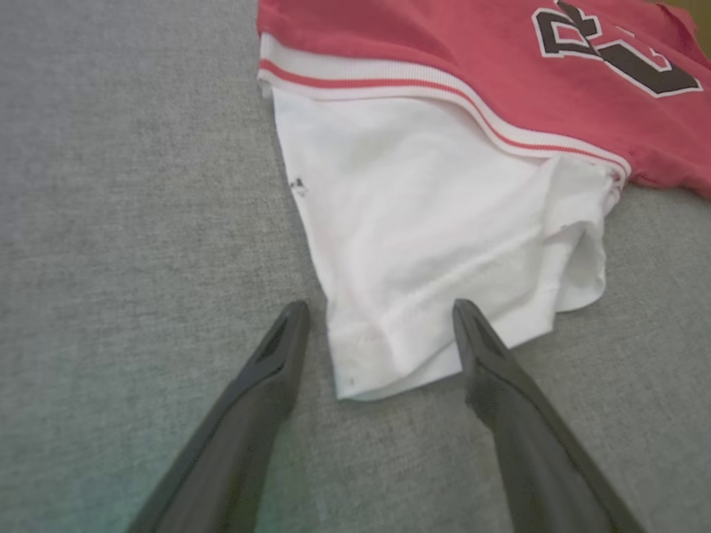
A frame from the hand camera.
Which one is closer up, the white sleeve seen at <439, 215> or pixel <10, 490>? Pixel <10, 490>.
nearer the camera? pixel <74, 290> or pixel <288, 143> Pixel <74, 290>.
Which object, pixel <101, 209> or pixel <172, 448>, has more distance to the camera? Pixel <101, 209>.
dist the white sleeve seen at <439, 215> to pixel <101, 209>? Approx. 10.1 cm.
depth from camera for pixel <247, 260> Approx. 10.6 cm.
